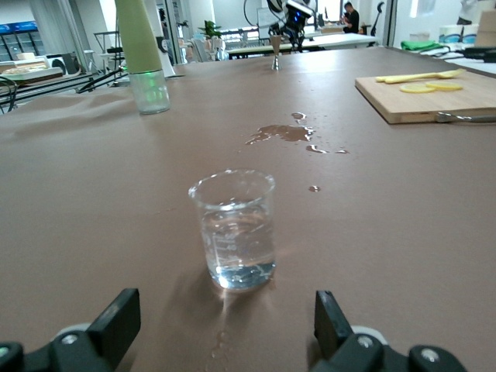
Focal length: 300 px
Quick check: fingertips to the wooden cutting board seen at (400,108), along the approach axis, how far? (in inches) A rough figure will do.
~12 in

Please tell me how far I should go up or down in the gripper's frame to center on the wooden cutting board seen at (400,108). (in inches) A rough figure will do.
up by 6 in

Give the lateral move that would center the gripper on the wooden cutting board seen at (400,108). (in inches) A rough figure will do.
right by 9 in

